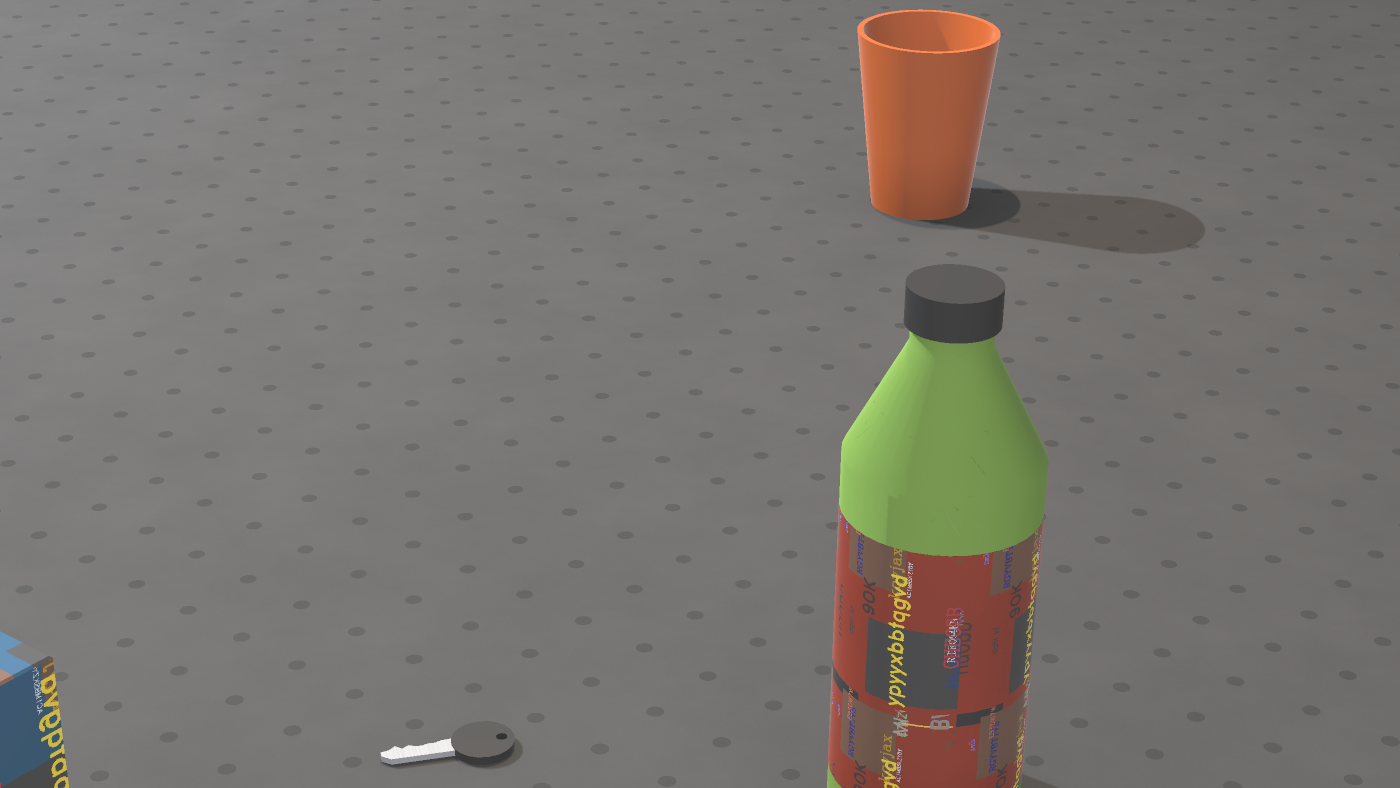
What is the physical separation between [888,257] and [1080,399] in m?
0.179

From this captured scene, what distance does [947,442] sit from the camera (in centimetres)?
72.1

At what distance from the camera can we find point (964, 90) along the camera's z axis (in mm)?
1237

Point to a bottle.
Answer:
[938, 555]

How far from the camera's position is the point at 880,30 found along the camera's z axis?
127.9 centimetres

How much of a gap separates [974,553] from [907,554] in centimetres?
2.0

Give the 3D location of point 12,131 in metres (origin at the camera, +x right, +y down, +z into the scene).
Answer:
(-0.395, -0.151, 1.379)

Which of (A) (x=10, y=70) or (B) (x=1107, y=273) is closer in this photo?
(B) (x=1107, y=273)

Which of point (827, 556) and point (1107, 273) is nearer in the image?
point (827, 556)

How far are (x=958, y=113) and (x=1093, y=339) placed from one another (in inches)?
6.55

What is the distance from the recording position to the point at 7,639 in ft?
2.383

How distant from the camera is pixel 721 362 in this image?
43.81 inches

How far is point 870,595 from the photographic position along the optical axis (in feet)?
2.448

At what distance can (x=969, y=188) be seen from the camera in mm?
1282

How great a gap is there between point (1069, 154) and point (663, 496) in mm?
468

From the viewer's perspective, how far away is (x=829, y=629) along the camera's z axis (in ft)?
2.965

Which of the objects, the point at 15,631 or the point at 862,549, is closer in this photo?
the point at 862,549

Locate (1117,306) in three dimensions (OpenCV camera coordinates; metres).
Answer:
(0.204, -0.043, 1.175)
